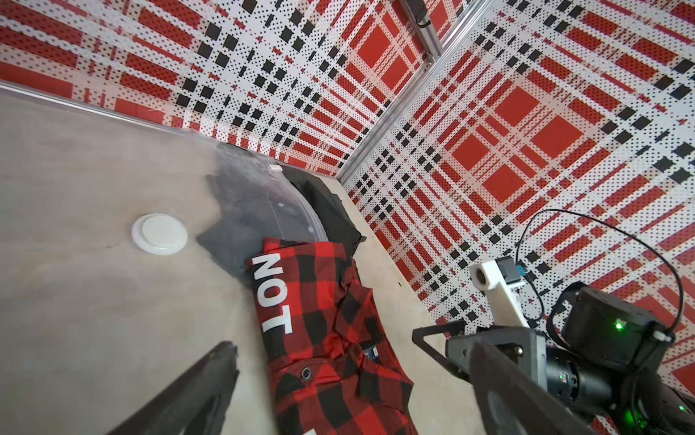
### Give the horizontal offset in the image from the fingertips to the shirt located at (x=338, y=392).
14 mm left

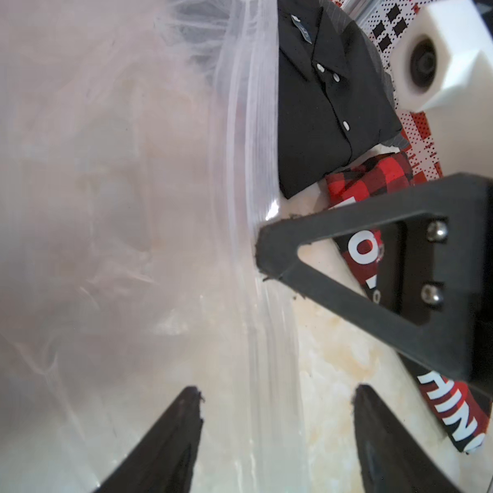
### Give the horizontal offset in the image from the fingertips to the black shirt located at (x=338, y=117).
79 mm right

